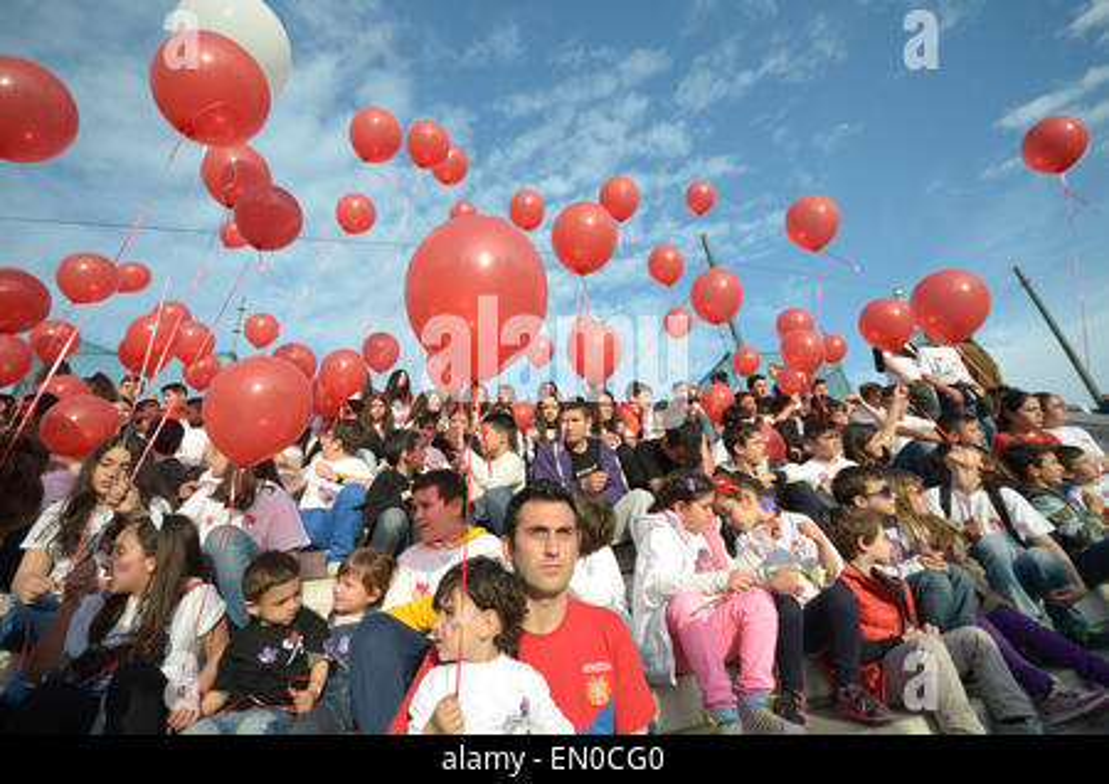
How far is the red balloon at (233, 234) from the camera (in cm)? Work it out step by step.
Edge pixels: (224, 220), (240, 249)
Physical size ≈ 32.1 cm
Apparent size = √((240 − 224)² + (249 − 220)²) = 33 px
Focal length ≈ 530 px
Depth = focal length × physical size ÷ apparent size = 530 × 32.1 ÷ 33 = 515.5 cm
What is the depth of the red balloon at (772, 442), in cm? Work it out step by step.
Edge pixels: (767, 424), (778, 461)
Physical size ≈ 35.4 cm
Apparent size = √((778 − 767)² + (461 − 424)²) = 39 px
Depth = focal length × physical size ÷ apparent size = 530 × 35.4 ÷ 39 = 481.1 cm
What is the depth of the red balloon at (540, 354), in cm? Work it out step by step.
Edge pixels: (540, 335), (540, 368)
Physical size ≈ 34.7 cm
Apparent size = 368 − 335 = 33 px
Depth = focal length × physical size ÷ apparent size = 530 × 34.7 ÷ 33 = 557.3 cm
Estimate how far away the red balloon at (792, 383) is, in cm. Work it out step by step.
Edge pixels: (776, 380), (812, 380)
Physical size ≈ 39.5 cm
Apparent size = 812 − 776 = 36 px
Depth = focal length × physical size ÷ apparent size = 530 × 39.5 ÷ 36 = 581.5 cm
